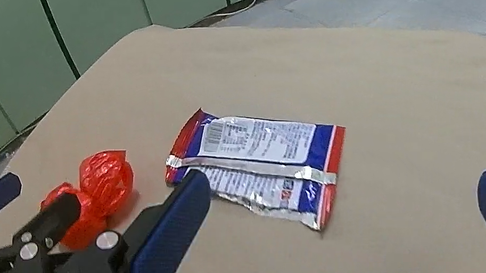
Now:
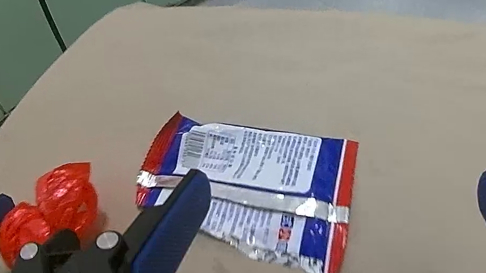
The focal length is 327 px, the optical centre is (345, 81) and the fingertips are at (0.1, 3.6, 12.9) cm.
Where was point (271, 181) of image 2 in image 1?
[276, 156]
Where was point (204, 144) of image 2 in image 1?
[222, 133]
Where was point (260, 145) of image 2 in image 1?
[267, 131]
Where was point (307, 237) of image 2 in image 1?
[304, 195]
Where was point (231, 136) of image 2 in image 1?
[244, 126]
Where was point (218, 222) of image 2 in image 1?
[234, 188]
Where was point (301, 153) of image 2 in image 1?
[299, 135]
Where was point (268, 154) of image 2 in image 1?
[273, 137]
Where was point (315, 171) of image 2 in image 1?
[310, 147]
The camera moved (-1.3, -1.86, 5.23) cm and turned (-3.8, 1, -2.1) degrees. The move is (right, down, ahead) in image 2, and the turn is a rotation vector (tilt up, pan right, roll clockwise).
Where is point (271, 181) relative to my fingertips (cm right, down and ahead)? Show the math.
Match in image 1: (276, 156)
Lens distortion: small
With the camera's turn undone = (276, 156) rotated by (3.8, -1, 2.1) degrees = (269, 131)
Shift in y = 131 − 181 = -50 px
Pixels from centre = 131 − 81 = 50 px
Depth = (focal length × move down − pixels from centre × move ahead) ÷ shift = (327 × (-1.86) − 50 × 5.23) ÷ (-50) = (-608.22 − 261.5) ÷ (-50) = -869.72 ÷ (-50) = 17.4 cm
Right of the camera ≈ -4.1 cm
Down from the camera ≈ 5.6 cm
From the fingertips = (right, down, depth) − fingertips = (-4.1, 5.6, 17.4) − (0.1, 3.6, 12.9) = (-4.2, 2.0, 4.5) cm
Would the fingertips close on that exact spot? no
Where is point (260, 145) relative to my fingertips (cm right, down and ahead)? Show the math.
Match in image 1: (267, 131)
Lens distortion: small
With the camera's turn undone = (267, 131) rotated by (3.8, -1, 2.1) degrees = (260, 106)
Shift in y = 106 − 145 = -39 px
Pixels from centre = 106 − 81 = 25 px
Depth = (focal length × move down − pixels from centre × move ahead) ÷ shift = (327 × (-1.86) − 25 × 5.23) ÷ (-39) = (-608.22 − 130.75) ÷ (-39) = -738.97 ÷ (-39) = 18.9 cm
Right of the camera ≈ -5.1 cm
Down from the camera ≈ 3.8 cm
From the fingertips = (right, down, depth) − fingertips = (-5.1, 3.8, 18.9) − (0.1, 3.6, 12.9) = (-5.2, 0.2, 6.0) cm
Would the fingertips close on that exact spot? no
